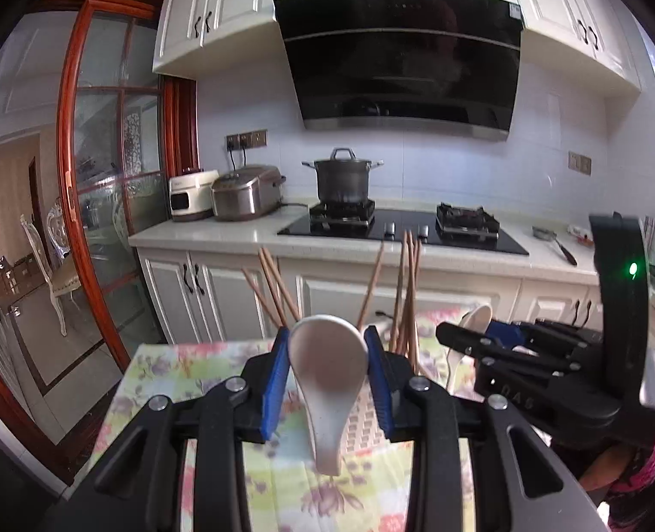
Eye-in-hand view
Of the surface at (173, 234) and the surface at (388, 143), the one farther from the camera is the surface at (388, 143).
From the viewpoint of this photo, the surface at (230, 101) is 119.8 centimetres away.
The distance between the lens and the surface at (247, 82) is 112.9 centimetres.
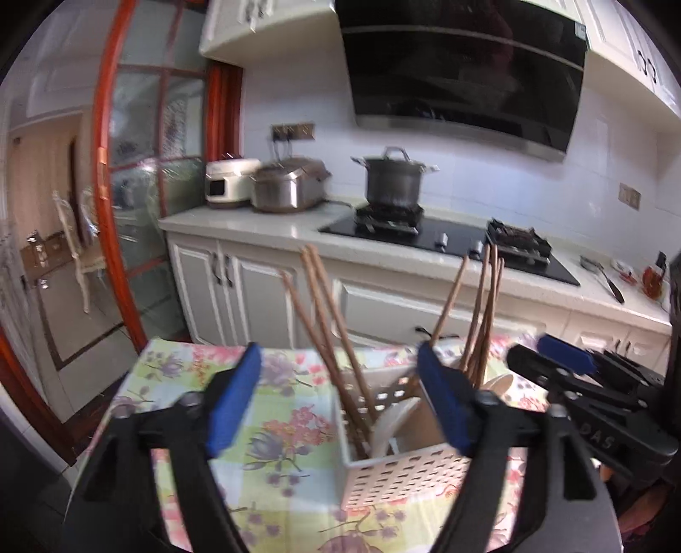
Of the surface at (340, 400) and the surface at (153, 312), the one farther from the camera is the surface at (153, 312).
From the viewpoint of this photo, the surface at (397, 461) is 14.3 centimetres away.
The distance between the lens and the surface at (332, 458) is 25.9 centimetres.
